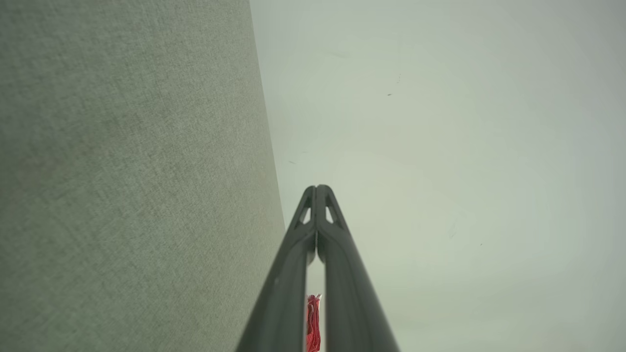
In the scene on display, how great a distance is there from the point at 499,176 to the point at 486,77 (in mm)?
177

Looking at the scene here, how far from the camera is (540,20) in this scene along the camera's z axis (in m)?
0.338

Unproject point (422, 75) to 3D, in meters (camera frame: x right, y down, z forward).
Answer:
(0.170, -0.172, 0.363)

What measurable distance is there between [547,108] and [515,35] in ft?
0.426

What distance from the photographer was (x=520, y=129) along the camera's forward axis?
380 millimetres

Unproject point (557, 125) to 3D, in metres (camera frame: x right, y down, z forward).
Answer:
(0.413, -0.102, 0.381)

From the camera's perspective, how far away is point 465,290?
21.11 inches

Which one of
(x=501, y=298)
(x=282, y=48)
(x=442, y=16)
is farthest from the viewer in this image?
(x=501, y=298)

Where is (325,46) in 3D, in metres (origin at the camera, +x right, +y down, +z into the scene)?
(0.022, -0.229, 0.386)

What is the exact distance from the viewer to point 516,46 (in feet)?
1.119

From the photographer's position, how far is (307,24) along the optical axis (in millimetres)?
382

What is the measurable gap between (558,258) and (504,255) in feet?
0.449

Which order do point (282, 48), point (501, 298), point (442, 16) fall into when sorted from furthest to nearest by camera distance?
point (501, 298), point (282, 48), point (442, 16)

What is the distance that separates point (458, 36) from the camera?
0.342 m

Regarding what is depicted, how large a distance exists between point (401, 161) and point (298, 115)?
0.201 metres

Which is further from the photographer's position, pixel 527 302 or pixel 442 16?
pixel 527 302

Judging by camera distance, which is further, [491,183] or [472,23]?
[491,183]

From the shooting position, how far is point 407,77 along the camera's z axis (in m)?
0.370

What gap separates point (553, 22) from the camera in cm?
33.8

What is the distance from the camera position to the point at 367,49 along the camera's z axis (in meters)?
0.375

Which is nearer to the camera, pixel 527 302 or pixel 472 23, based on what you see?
pixel 472 23

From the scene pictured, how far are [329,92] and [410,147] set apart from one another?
0.537 feet

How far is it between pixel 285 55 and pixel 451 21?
0.259m
